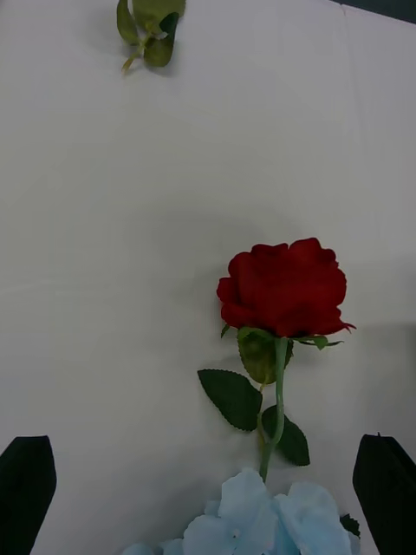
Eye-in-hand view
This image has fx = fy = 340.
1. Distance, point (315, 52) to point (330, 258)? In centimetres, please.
24.5
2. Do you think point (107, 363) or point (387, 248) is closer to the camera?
point (107, 363)
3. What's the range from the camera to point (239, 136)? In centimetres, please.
29.3
